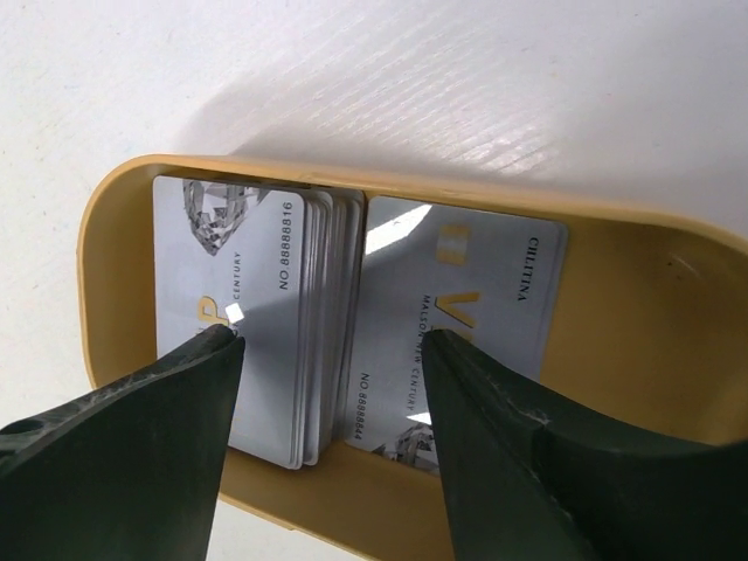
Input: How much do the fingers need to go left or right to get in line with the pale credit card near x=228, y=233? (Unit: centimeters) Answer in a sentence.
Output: Lining my fingers up with the pale credit card near x=228, y=233 takes a sideways move of 3.1 centimeters to the left.
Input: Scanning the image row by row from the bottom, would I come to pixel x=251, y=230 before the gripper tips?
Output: No.
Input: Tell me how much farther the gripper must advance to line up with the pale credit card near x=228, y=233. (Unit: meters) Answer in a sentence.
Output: Measured along the approach axis, the fingertips are short of the pale credit card near x=228, y=233 by 0.025 meters.
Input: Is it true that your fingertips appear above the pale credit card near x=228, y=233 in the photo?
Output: No.
